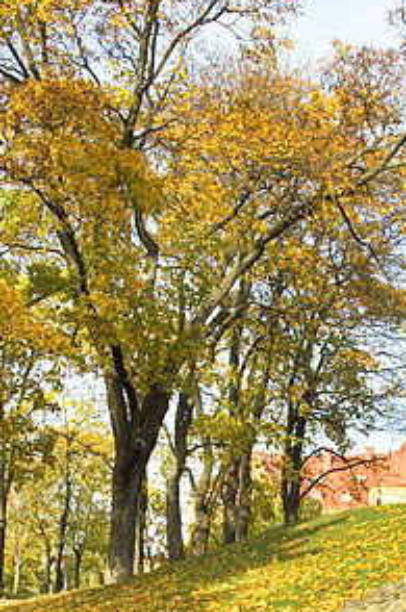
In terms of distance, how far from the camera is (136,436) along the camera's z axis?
20.8 m

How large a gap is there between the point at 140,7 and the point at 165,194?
4.12 m

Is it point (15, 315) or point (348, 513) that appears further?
point (348, 513)

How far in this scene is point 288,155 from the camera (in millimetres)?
19180

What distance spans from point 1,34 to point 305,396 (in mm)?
14814

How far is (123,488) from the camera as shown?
2067 centimetres

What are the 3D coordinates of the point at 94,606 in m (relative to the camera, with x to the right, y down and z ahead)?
(-2.00, 5.46, 15.31)

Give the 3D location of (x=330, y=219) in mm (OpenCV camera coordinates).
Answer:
(3115, -2031, 21843)

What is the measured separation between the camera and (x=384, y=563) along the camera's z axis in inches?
515

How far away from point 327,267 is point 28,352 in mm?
10259

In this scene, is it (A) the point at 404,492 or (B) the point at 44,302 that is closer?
(B) the point at 44,302

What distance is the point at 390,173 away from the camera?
2054cm

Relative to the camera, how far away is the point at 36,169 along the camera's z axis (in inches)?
732

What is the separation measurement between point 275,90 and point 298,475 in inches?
477

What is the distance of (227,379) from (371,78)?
9442 millimetres

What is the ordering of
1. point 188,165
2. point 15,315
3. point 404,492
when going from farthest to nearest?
point 404,492 → point 188,165 → point 15,315

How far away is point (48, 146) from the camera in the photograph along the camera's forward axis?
18390mm

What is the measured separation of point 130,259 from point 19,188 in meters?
2.99

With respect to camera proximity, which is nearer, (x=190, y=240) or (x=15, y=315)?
(x=15, y=315)

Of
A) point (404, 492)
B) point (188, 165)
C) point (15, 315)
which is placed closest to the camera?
point (15, 315)

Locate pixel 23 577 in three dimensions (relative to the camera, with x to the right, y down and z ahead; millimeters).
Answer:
(-12207, 18310, 57421)

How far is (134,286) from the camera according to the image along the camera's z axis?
19.1 meters

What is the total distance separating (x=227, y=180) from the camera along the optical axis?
67.6ft
